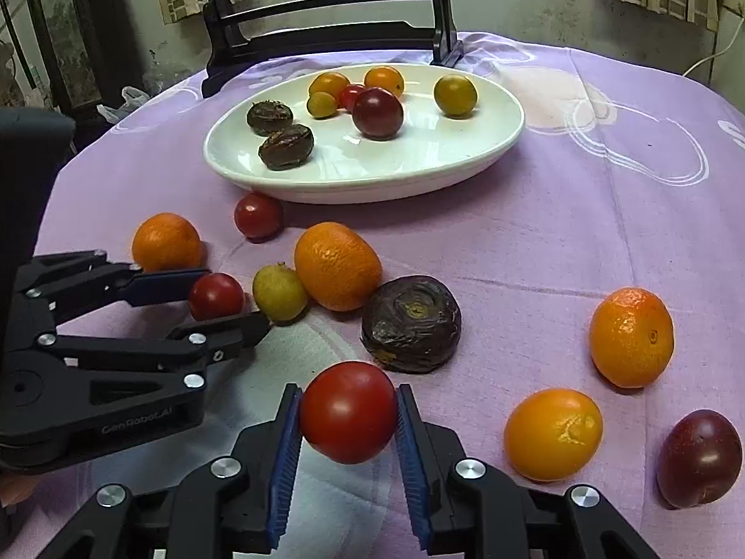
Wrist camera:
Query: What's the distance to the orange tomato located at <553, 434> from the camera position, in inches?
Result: 4.2 in
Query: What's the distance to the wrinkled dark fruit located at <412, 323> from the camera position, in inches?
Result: 6.2 in
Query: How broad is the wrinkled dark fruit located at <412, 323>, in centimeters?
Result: 4.3 cm
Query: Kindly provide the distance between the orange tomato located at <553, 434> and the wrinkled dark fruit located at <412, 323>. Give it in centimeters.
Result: 7.3 cm
